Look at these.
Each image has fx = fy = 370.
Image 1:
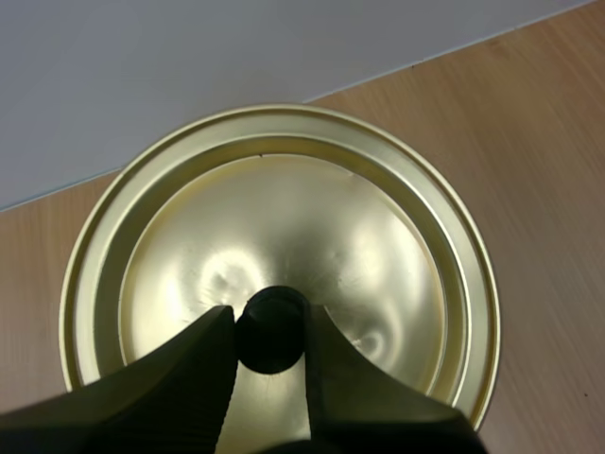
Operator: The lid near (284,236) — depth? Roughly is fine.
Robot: 7 inches
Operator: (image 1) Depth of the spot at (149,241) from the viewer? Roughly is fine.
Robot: 7 inches
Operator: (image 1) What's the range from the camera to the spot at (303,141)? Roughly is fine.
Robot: 7 inches
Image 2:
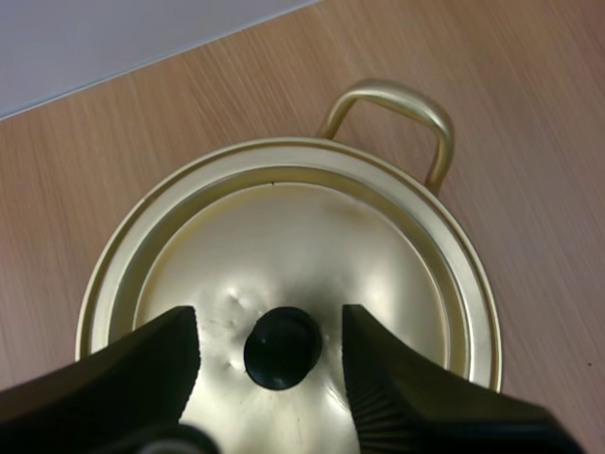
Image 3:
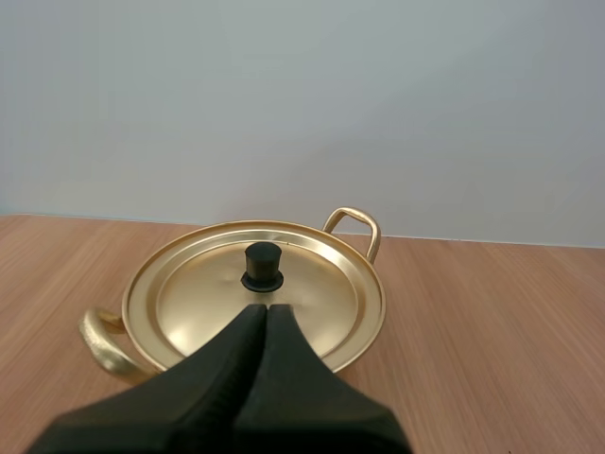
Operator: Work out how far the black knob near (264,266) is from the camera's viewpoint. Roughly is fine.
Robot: 9 inches
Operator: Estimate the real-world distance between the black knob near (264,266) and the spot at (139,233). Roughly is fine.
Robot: 10 inches
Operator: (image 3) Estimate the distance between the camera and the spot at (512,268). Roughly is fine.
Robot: 16 inches
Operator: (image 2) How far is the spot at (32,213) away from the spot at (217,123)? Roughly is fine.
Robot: 5 inches
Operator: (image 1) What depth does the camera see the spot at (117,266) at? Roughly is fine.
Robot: 6 inches
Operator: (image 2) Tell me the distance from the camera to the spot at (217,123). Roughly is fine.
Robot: 9 inches
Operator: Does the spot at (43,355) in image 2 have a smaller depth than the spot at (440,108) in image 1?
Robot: Yes
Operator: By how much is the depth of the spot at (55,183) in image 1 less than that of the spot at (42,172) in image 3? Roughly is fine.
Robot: 4 inches
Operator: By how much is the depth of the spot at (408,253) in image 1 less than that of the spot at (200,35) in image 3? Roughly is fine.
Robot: 7 inches
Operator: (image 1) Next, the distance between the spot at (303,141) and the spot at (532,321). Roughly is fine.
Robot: 8 inches
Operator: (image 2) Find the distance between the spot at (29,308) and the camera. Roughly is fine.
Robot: 9 inches
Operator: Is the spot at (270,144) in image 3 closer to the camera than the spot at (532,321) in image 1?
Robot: No
